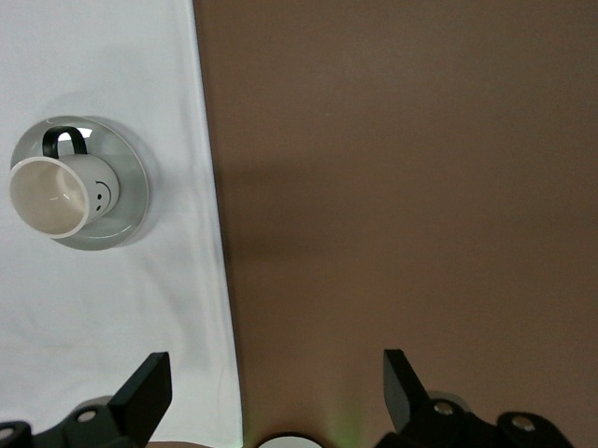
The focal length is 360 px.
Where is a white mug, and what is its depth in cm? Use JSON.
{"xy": [59, 195], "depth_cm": 49.7}
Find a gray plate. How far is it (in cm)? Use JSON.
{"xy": [117, 226], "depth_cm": 50.5}
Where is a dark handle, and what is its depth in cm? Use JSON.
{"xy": [50, 137], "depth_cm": 40.7}
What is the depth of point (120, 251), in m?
0.523
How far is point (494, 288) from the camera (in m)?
0.522
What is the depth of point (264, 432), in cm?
61.0
